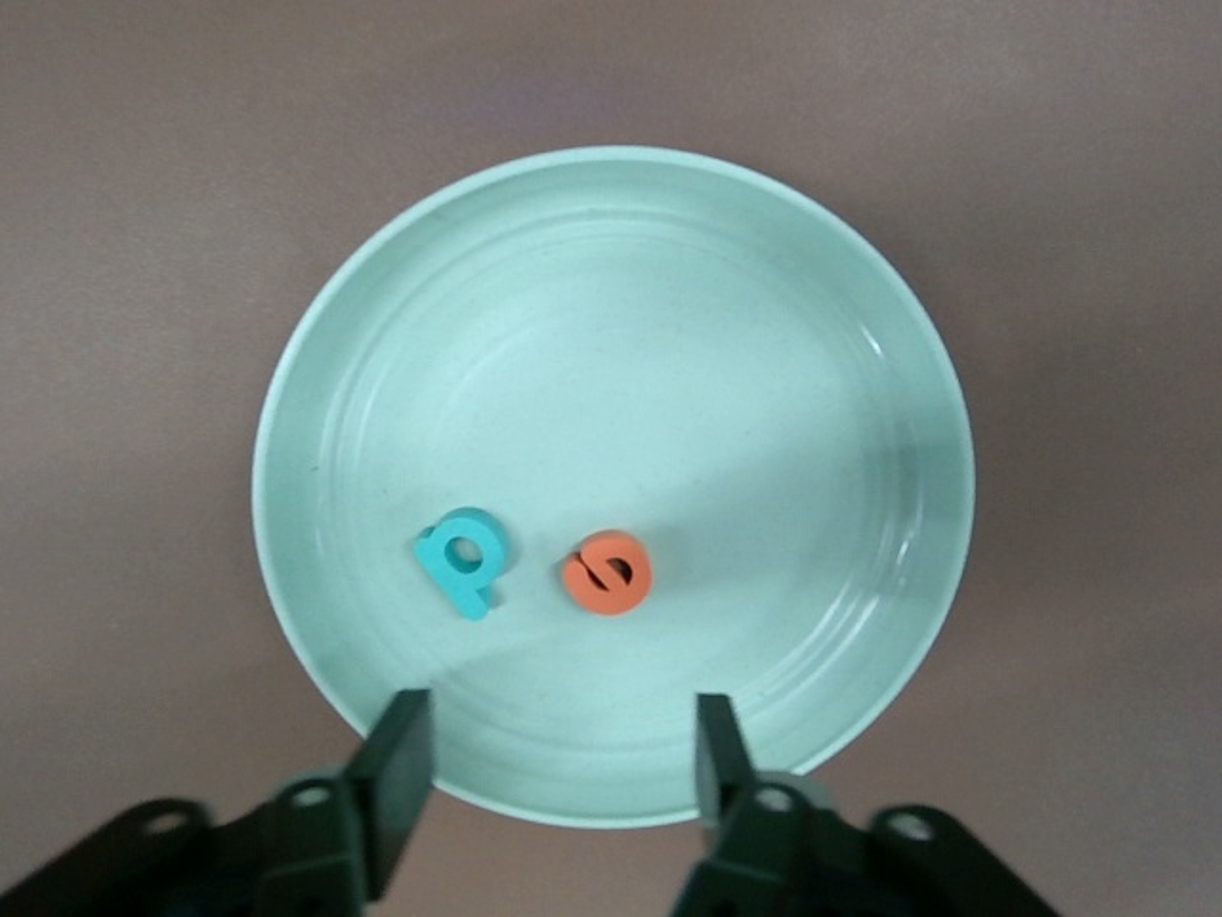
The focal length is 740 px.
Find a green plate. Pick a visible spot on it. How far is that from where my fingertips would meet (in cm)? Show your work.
Where the fingertips would meet: pixel (567, 730), depth ~ 16.4 cm
Green plate: pixel (802, 344), depth ~ 21.0 cm
Forward = object depth - fingertip depth = 21.0 - 16.4 = 4.6 cm
Right of the fingertips ~ 6.4 cm
Down from the fingertips ~ -9.3 cm
Straight-line distance = sqrt(forward**2 + right**2 + down**2) = sqrt(4.6**2 + 6.4**2 + (-9.3)**2) = 12.2 cm
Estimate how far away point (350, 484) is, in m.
0.214
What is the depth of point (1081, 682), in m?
0.252
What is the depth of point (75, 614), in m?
0.233
